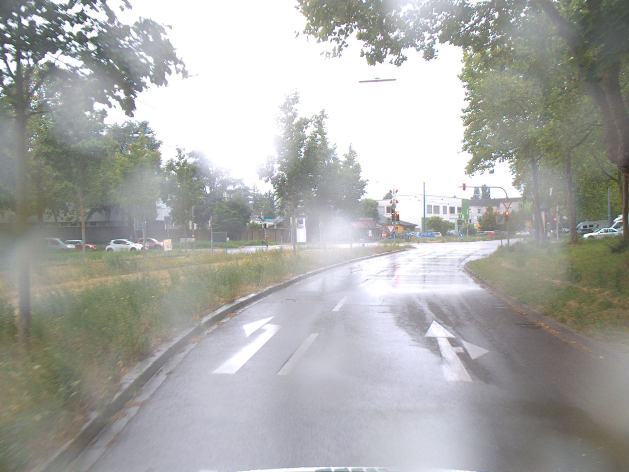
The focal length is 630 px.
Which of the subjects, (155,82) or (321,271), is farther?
(321,271)

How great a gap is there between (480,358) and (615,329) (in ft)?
8.11

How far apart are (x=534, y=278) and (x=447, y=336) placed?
8778 millimetres

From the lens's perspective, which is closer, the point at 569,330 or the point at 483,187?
the point at 569,330

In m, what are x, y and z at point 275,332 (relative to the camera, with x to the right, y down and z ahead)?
(-0.63, 1.49, 10.34)

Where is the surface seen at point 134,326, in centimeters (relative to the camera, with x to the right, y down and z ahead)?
(-208, 100, 741)

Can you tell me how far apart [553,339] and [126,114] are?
691cm

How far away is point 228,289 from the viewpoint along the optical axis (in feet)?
44.0

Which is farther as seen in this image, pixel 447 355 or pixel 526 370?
pixel 447 355

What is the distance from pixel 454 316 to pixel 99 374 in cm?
801

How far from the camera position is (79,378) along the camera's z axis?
5078mm

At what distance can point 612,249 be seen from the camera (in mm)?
22458

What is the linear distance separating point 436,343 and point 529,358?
1485 millimetres

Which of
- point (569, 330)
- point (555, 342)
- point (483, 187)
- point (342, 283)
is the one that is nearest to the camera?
point (555, 342)

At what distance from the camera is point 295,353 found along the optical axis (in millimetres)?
8401

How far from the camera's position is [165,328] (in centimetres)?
868

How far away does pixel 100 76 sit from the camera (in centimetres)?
646

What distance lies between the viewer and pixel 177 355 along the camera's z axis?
8.18 metres

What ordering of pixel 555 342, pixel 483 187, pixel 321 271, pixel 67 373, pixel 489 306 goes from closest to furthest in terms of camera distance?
pixel 67 373, pixel 555 342, pixel 489 306, pixel 321 271, pixel 483 187

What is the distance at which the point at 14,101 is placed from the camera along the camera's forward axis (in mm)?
5757

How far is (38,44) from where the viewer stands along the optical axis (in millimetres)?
6697

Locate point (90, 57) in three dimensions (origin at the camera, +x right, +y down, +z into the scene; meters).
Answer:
(-2.27, -1.72, 6.48)

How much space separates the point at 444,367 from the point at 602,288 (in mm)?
7348
